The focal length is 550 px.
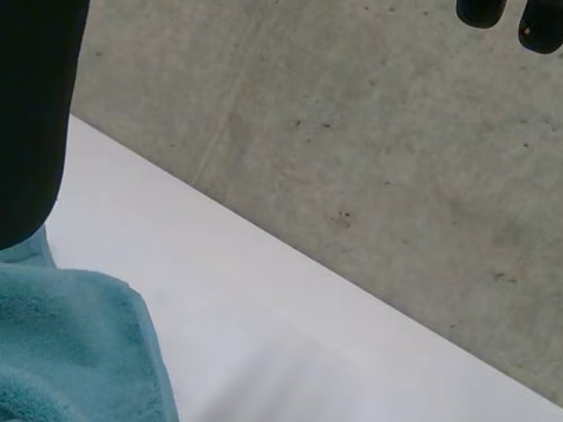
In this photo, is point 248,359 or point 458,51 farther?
point 458,51

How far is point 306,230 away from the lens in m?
0.736

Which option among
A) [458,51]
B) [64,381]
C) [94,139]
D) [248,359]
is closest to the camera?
[64,381]

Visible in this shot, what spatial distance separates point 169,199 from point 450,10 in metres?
0.416

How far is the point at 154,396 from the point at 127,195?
0.348 m

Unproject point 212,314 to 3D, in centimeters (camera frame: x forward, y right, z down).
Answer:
(54.2, -6.6, 10.0)

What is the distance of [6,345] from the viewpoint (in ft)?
1.217

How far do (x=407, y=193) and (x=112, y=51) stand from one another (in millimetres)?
455

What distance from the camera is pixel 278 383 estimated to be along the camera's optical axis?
49.9cm

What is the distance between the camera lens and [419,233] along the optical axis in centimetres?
68.5

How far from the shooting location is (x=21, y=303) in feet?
1.242

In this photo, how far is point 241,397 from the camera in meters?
0.469

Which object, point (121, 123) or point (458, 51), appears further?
point (121, 123)

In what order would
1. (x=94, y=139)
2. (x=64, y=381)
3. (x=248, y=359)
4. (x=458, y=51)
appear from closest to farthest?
(x=64, y=381) < (x=248, y=359) < (x=458, y=51) < (x=94, y=139)

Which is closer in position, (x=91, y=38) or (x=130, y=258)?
(x=130, y=258)

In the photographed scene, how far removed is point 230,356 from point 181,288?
3.67 inches

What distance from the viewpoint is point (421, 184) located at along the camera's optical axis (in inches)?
26.40

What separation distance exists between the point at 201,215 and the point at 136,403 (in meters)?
0.360

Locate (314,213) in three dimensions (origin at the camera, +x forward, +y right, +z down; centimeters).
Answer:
(72.7, 4.5, 0.3)

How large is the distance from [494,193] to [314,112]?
0.244 metres

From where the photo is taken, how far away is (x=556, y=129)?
603mm

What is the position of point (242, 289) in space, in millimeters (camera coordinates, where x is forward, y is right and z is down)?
(604, -41, 85)

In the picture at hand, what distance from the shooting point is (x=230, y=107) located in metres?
0.731
